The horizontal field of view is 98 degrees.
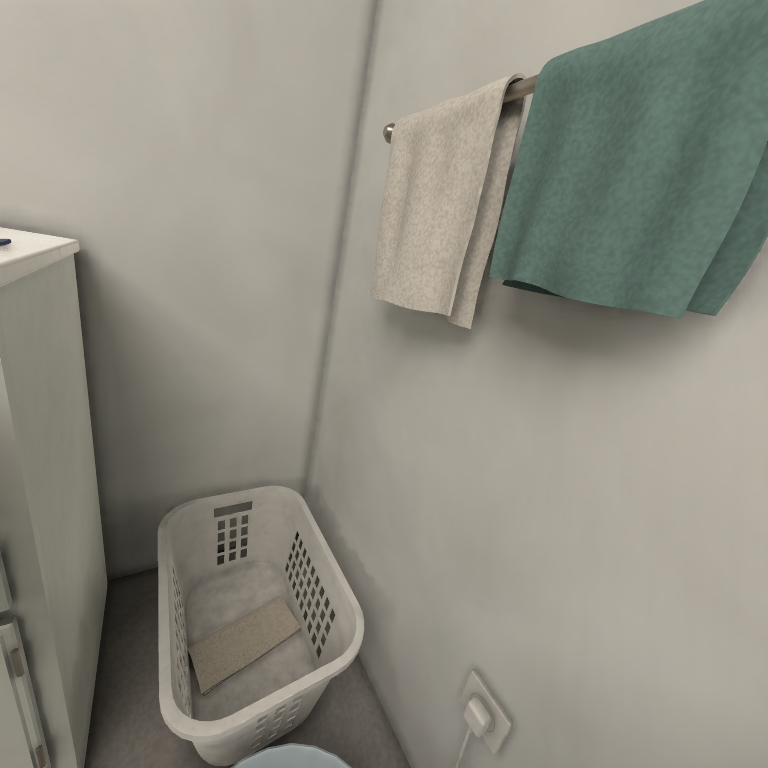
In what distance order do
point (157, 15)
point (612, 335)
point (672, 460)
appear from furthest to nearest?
point (157, 15), point (612, 335), point (672, 460)

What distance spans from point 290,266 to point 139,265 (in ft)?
1.112

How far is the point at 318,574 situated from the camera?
0.911 metres

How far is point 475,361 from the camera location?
0.563 metres

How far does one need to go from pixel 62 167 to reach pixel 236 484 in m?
0.871

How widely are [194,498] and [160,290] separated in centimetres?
62.2

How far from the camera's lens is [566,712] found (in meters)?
0.447

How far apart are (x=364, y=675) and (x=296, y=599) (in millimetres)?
271

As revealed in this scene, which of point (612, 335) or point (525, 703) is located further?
point (525, 703)

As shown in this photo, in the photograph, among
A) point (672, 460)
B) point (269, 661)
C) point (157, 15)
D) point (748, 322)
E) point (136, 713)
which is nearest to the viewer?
point (748, 322)

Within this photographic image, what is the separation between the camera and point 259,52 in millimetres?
710

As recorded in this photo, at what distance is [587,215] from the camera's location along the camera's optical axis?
12.82 inches

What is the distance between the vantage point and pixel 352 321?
3.006 ft

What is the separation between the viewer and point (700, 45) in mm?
262

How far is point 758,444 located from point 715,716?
27.2 centimetres

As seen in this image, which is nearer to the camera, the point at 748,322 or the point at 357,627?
the point at 748,322

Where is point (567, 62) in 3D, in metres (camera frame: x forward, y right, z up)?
(0.344, 0.189, 0.331)

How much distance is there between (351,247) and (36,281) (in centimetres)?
64.1

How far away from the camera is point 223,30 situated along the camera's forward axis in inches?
26.35

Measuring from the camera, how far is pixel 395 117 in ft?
2.410

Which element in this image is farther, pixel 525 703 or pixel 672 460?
pixel 525 703

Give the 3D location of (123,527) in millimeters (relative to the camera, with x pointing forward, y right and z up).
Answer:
(944, -737, -406)

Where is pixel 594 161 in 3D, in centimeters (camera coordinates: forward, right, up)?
(32.6, 20.6, 21.7)
